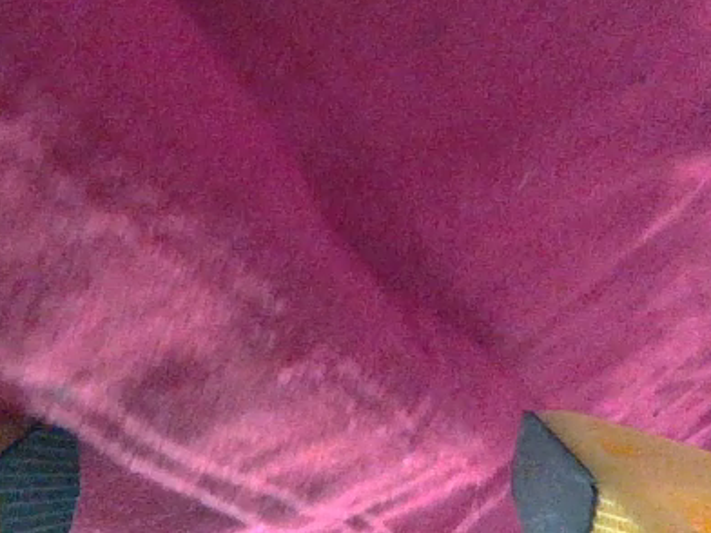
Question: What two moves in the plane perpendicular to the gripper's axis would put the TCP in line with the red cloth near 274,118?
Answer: left: 0.3 cm, then up: 3.5 cm

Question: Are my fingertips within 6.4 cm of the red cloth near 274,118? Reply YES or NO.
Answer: YES

